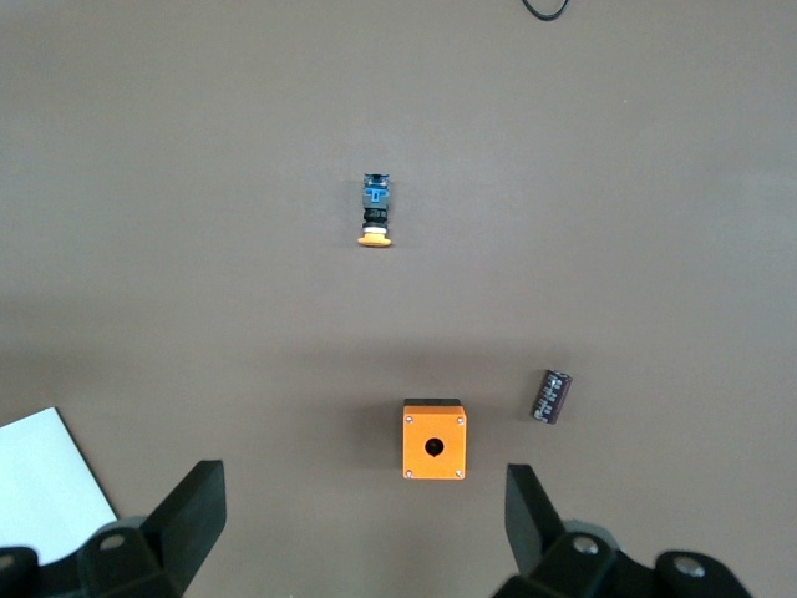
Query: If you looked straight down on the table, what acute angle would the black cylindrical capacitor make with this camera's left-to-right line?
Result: 71 deg
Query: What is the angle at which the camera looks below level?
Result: 84 deg
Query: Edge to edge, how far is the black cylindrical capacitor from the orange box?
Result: 0.092 m
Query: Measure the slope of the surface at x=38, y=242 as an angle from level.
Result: 0 deg
